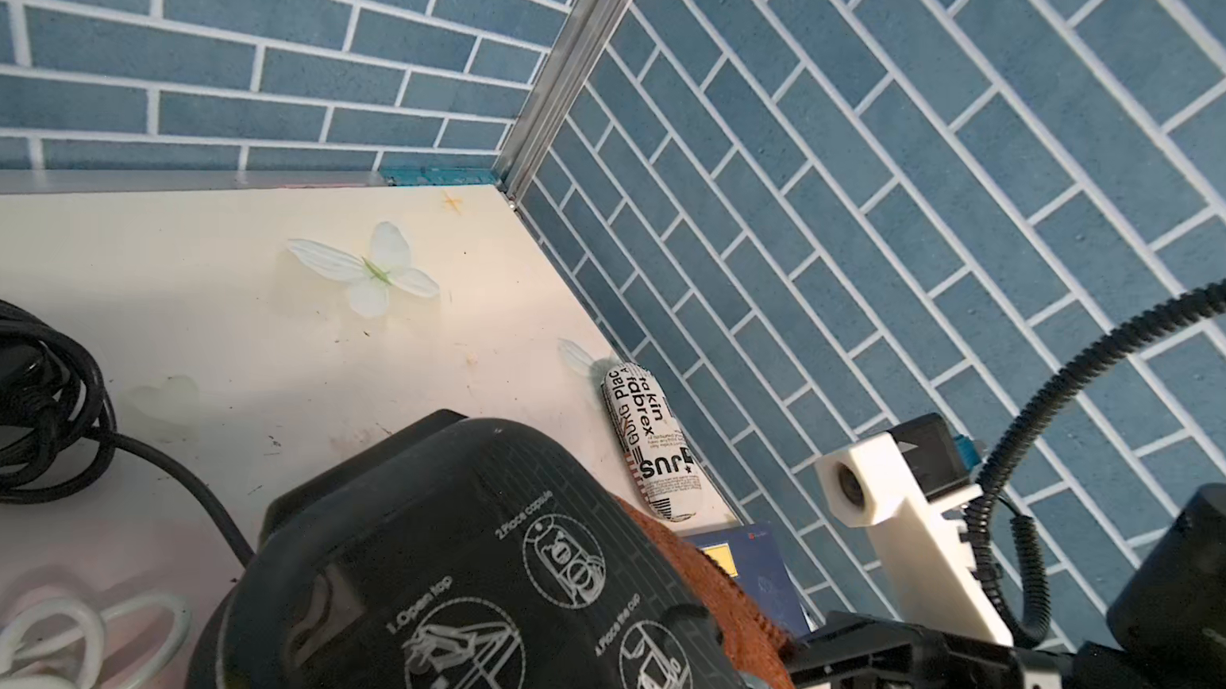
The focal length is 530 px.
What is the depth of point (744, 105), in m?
0.495
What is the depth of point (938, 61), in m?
0.408
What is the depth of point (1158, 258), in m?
0.378
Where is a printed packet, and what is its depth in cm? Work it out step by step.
Location: (653, 443)
Edge pixels: (617, 364), (687, 519)
Span in the image = sqrt((687 - 617)^2 + (519 - 364)^2) = 170 px
Real span: about 15.6 cm
Depth = focal length * real span / span in the image = 530 * 15.6 / 170 = 48.6 cm
